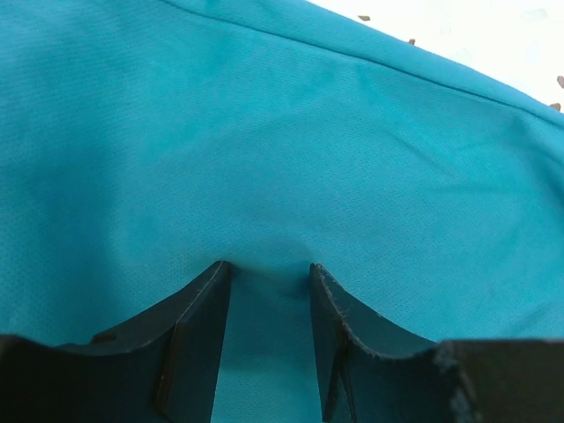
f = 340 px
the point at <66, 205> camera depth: 5.4 inches.
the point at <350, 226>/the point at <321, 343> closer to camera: The point at <321, 343>.
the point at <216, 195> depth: 5.8 inches.
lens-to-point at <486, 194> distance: 6.2 inches.
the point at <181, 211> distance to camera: 5.7 inches.
